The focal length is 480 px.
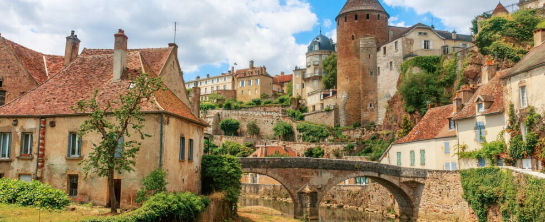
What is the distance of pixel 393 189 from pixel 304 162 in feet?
22.4

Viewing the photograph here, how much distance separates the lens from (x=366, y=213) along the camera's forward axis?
118ft

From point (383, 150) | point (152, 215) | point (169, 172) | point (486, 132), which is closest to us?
point (152, 215)

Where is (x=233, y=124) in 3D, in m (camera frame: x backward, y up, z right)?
(-67.38, -1.82, -5.38)

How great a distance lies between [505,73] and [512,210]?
9355mm

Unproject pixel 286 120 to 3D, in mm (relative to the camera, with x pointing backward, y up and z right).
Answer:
(-68062, -1369, 1917)

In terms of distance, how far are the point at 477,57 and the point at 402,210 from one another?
1967 cm

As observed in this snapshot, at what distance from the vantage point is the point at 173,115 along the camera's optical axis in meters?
20.4

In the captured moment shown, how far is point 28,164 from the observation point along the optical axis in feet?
68.5

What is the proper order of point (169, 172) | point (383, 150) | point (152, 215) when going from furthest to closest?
point (383, 150) → point (169, 172) → point (152, 215)

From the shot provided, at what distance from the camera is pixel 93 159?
17.5 meters

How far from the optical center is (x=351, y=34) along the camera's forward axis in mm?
63062

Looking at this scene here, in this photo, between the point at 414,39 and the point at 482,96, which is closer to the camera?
the point at 482,96

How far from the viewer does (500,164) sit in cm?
2678

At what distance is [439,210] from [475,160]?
12.4ft

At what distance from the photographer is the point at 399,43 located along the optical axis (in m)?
57.2

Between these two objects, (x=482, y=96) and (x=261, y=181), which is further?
(x=261, y=181)

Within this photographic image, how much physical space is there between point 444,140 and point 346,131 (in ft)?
97.2

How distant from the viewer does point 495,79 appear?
1200 inches

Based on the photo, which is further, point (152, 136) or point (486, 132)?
point (486, 132)

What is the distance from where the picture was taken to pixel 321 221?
102ft

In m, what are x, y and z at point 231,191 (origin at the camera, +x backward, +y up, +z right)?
(-25.33, -4.21, -2.14)

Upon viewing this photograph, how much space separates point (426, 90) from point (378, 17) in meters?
17.4
